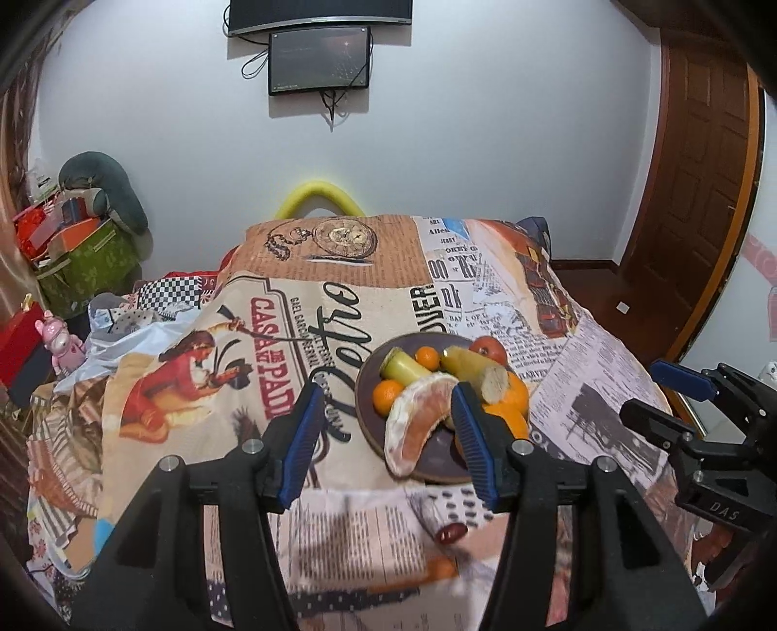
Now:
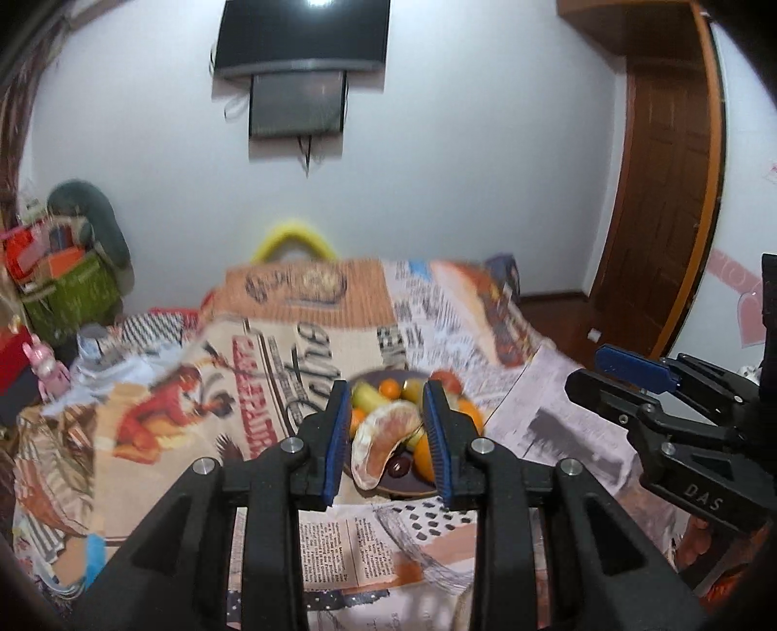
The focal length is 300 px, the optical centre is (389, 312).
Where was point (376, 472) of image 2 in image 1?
[413, 454]
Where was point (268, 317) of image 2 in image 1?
[292, 276]
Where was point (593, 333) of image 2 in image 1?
[622, 305]
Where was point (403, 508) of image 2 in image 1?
[439, 495]
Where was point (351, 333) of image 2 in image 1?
[382, 293]
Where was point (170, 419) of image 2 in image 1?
[180, 392]
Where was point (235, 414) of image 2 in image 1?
[253, 385]
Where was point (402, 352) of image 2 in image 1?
[438, 314]
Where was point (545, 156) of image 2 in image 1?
[579, 119]
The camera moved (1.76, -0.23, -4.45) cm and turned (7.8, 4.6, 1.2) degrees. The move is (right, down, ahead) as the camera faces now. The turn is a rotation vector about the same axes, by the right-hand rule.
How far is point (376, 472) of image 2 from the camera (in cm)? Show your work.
Match in image 1: (413, 454)
Lens distortion: too large to triangulate
Estimated depth ≈ 26.7 cm
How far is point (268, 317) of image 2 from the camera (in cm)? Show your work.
Match in image 1: (292, 276)
Lens distortion: small
Without the rotation = (292, 276) rotated by (-7.8, -4.6, -1.2) degrees = (265, 319)
Parallax in x = 265 − 268 = -3 px, too small to triangulate
Estimated depth ≈ 51.0 cm
